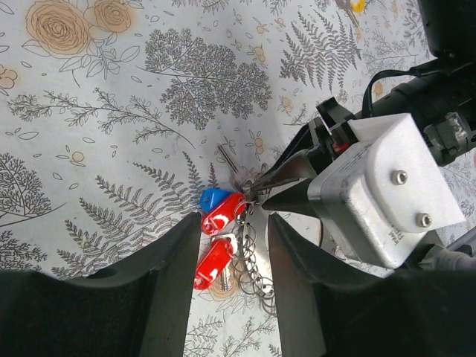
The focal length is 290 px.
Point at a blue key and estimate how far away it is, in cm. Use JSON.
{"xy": [212, 197], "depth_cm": 25.4}
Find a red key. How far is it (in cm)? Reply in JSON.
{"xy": [230, 208], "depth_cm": 26.1}
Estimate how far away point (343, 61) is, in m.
0.37
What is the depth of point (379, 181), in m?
0.11
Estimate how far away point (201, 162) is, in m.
0.26
